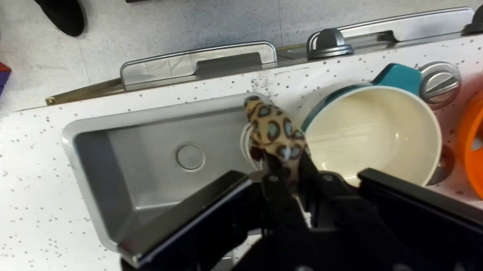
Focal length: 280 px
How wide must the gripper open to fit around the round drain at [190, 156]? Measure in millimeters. 42
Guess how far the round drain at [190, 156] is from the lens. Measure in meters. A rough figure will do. 0.41
